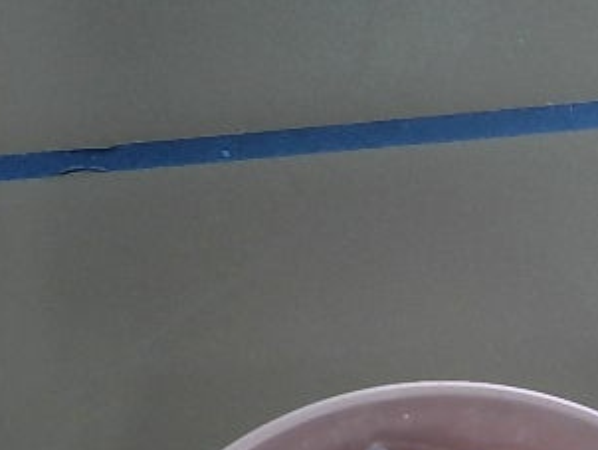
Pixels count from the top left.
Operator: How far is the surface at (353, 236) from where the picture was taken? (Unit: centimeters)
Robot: 34.0
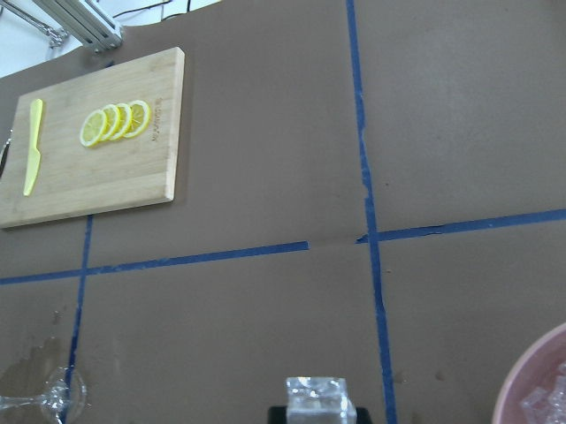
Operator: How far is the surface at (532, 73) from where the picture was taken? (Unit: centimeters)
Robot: 42.7
